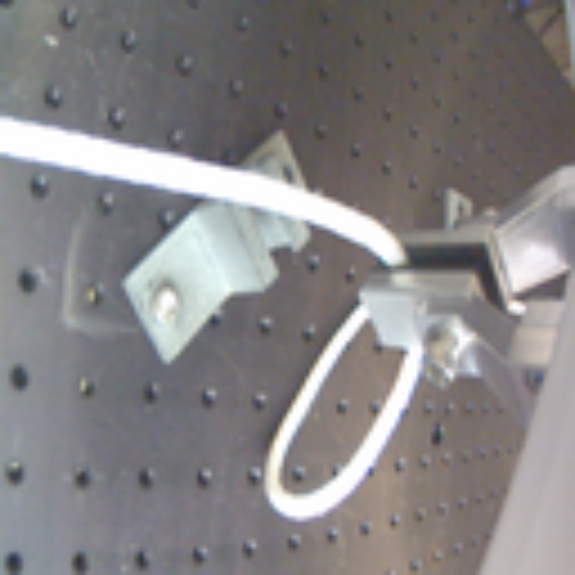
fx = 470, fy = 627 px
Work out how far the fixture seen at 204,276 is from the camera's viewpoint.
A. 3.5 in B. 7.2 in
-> B
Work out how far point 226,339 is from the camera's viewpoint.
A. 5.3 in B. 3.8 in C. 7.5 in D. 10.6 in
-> C
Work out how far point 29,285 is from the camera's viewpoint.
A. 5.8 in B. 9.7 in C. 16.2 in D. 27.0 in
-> A
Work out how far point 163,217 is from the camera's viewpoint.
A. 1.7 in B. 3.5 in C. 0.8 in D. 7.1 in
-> D
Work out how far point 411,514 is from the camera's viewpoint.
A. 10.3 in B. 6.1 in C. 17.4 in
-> A
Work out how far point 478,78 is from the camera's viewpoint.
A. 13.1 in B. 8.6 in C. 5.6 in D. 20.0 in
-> A
